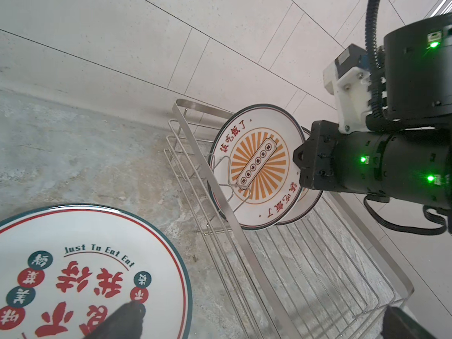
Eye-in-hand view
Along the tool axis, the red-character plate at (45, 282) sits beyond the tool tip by 10.7 centimeters.
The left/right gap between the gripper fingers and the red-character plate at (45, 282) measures 19.6 centimeters to the left.
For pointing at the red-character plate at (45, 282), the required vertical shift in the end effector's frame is down.
